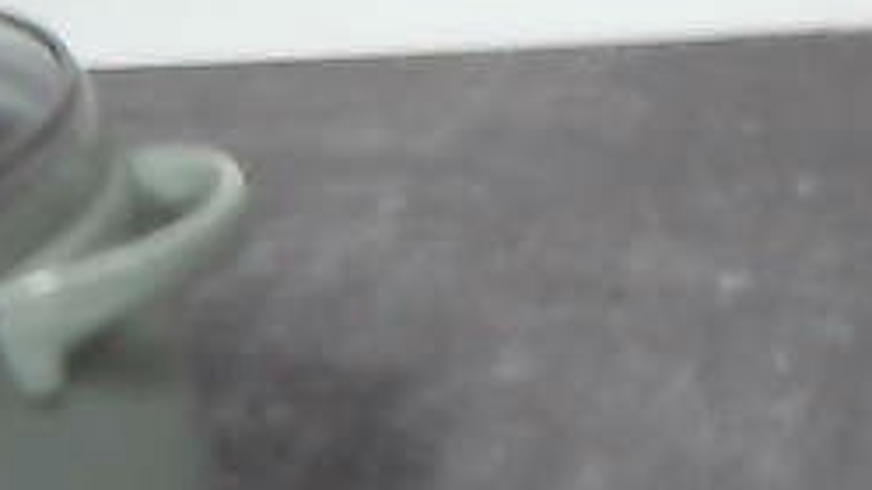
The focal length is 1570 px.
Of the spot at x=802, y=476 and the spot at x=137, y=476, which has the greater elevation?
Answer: The spot at x=137, y=476.
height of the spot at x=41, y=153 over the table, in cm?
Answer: Roughly 13.4cm.
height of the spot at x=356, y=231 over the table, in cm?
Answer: Roughly 0.0cm.
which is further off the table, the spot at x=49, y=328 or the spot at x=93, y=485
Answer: The spot at x=49, y=328.
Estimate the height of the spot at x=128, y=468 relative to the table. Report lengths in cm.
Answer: Roughly 6.9cm.
